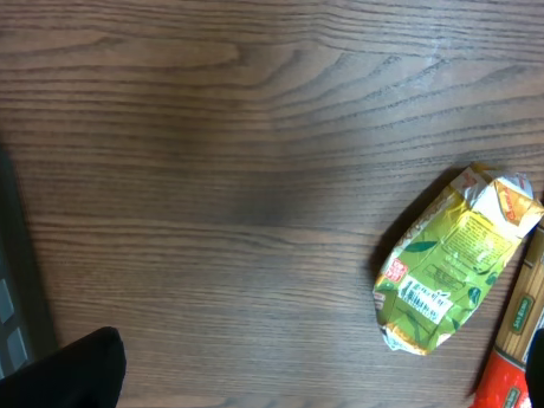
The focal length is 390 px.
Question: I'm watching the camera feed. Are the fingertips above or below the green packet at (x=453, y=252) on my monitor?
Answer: Below.

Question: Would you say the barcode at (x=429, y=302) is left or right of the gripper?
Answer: Right.

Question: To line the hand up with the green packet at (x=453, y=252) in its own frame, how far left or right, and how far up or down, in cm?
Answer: Right: 9 cm, then down: 6 cm.

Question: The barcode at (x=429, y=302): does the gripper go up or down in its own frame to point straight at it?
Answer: Down.

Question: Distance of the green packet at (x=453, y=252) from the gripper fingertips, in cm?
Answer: 17 cm.

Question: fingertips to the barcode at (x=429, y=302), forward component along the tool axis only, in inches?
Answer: 5 in.

